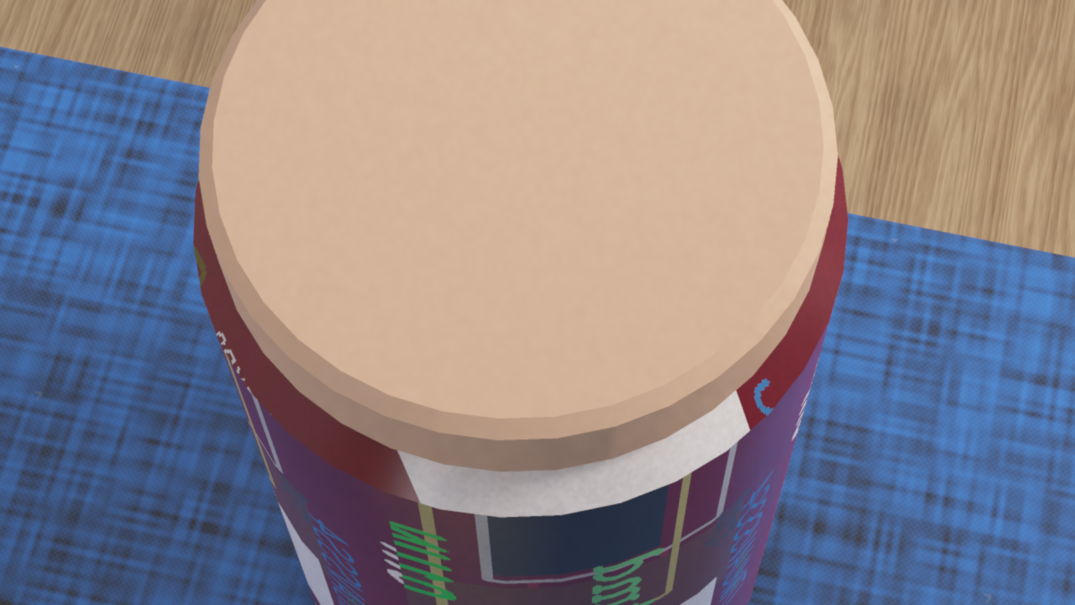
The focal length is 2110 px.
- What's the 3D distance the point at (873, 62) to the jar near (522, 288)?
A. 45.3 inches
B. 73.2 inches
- A. 45.3 inches
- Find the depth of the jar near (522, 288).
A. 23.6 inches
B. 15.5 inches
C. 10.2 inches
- C. 10.2 inches
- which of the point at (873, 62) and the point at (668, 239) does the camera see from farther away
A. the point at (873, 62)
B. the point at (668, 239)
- A. the point at (873, 62)
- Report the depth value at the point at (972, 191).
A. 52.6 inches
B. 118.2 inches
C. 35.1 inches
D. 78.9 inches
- A. 52.6 inches
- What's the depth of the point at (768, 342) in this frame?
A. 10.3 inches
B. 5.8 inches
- A. 10.3 inches
